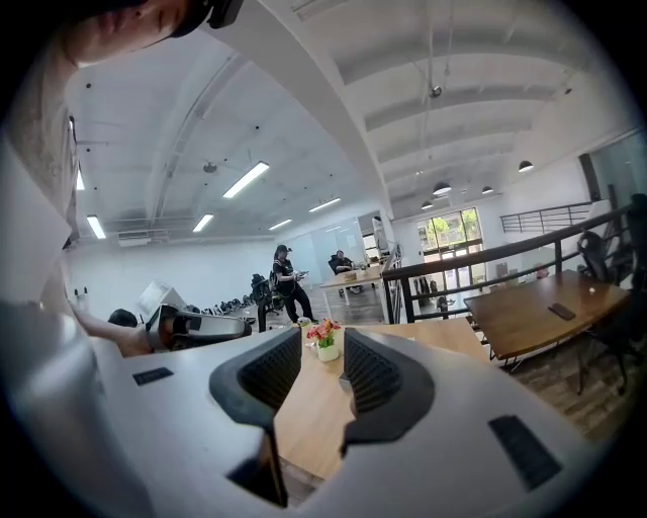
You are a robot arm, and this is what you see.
viewer distance to the spot at pixel (299, 160) = 11 feet
viewer distance to the spot at pixel (401, 141) = 10 feet
viewer distance to the spot at pixel (351, 297) = 12 feet
